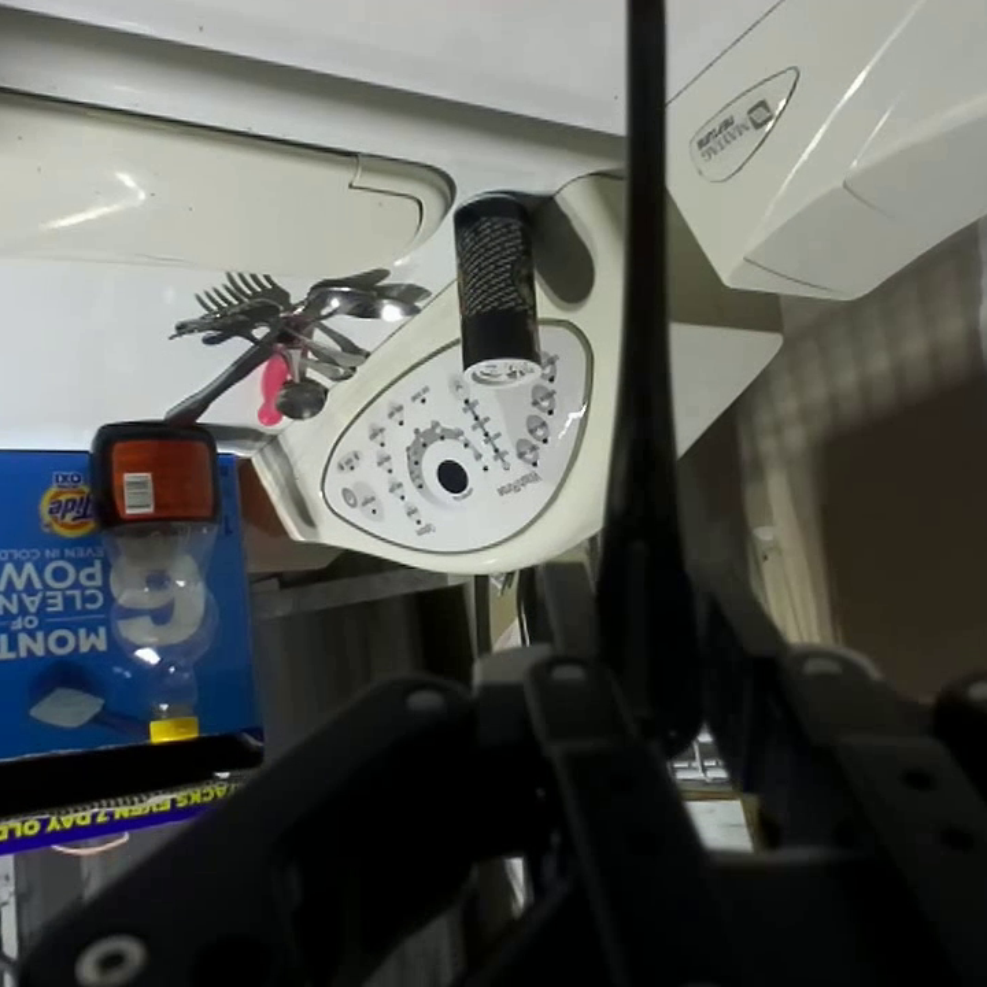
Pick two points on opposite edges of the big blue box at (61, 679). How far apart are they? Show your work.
Real size ≈ 29.2 cm
Edges: (58, 452), (64, 840)
Size in the image = sqrt((64 - 58)^2 + (840 - 452)^2) = 388 px
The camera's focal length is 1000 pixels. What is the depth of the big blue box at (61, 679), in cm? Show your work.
Distance = focal length * real size / size in the image = 1000 * 29.2 / 388 = 75.3 cm
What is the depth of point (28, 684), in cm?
73.1
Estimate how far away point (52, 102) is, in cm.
40.0
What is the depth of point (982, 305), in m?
0.708
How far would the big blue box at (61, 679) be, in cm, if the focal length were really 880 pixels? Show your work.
Distance = focal length * real size / size in the image = 880 * 29.2 / 388 = 66.2 cm
